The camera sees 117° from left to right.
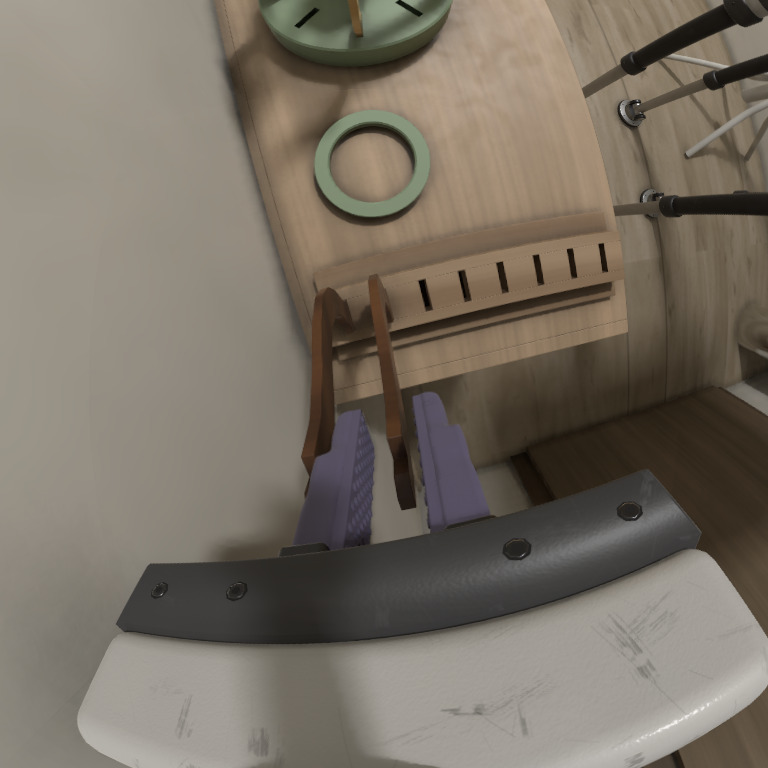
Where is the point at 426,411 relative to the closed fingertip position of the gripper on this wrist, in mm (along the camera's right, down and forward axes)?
(11, -6, -21)

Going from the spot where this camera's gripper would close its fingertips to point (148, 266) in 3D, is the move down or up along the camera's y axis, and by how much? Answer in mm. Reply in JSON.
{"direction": "up", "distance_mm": 70}

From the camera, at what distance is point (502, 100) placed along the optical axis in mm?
280

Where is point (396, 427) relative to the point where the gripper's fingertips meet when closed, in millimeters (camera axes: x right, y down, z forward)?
(1, 1, -4)

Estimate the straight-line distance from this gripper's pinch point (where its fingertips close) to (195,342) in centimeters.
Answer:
10.9

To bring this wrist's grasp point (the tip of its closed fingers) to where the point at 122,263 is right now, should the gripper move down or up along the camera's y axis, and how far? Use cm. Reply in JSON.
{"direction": "up", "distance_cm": 6.6}

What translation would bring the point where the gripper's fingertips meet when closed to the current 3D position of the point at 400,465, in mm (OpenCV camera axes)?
(3, 15, -10)

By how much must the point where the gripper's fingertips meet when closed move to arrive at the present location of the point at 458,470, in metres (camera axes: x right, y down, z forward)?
(0.016, 0.007, -0.056)

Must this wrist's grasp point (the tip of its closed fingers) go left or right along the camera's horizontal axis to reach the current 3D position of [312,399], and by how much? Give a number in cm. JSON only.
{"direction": "left", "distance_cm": 3.8}

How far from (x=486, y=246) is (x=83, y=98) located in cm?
32.7

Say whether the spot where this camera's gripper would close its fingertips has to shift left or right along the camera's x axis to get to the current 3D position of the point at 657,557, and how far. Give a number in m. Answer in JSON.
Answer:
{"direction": "right", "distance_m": 0.038}

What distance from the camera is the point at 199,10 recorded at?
199mm

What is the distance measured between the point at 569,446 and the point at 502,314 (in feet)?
3.244

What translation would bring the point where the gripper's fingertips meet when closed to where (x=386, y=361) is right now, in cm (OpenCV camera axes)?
(-0.2, -2.7, 3.2)

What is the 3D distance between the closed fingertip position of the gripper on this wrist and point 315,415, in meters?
0.040

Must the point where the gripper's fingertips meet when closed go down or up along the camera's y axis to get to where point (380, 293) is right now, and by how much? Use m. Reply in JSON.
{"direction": "up", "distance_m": 0.073}

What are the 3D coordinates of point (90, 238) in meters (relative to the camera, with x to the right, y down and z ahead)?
(-0.112, -0.056, 0.105)

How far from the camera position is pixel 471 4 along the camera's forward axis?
0.237 m

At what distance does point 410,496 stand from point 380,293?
14.2cm

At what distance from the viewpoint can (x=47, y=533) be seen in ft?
0.223
